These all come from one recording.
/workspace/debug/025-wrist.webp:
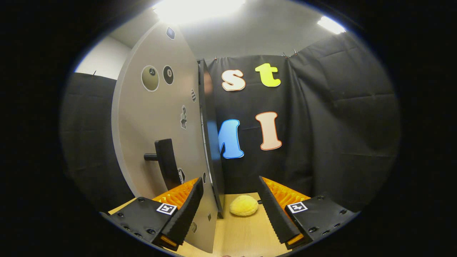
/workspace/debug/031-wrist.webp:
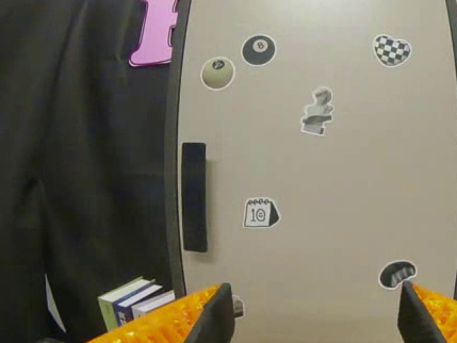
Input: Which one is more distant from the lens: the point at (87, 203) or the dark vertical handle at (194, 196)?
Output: point at (87, 203)
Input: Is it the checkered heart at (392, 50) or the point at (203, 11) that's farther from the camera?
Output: point at (203, 11)
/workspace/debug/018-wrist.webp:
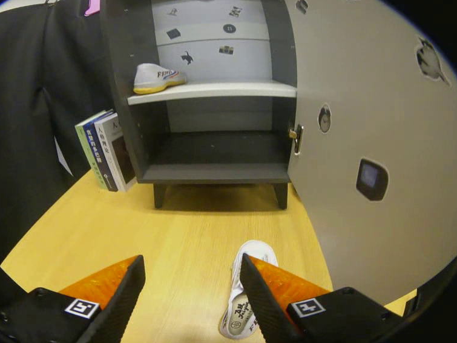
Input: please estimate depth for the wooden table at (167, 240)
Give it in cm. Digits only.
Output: 34.7
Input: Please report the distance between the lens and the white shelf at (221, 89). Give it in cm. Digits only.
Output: 31.8
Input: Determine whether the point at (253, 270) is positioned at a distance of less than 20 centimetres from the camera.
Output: Yes.
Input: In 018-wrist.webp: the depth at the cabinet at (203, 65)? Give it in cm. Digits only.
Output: 51.2
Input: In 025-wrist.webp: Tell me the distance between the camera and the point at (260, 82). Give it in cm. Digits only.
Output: 83.6
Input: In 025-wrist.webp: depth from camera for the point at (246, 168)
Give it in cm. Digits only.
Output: 82.9
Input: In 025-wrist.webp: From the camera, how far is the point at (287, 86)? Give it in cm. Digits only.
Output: 80.1
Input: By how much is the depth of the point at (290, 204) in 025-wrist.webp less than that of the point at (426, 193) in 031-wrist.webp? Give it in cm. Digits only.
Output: 28.0
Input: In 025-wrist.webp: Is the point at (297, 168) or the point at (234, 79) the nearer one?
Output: point at (297, 168)
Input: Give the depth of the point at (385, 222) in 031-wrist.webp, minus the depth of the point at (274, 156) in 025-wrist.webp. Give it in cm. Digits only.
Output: -44.2
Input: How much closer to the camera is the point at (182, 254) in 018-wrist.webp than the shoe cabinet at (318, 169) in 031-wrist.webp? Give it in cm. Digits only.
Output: 6.5
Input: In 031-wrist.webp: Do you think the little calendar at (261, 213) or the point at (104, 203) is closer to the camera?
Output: little calendar at (261, 213)
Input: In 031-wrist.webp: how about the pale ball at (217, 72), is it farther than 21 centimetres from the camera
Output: Yes.
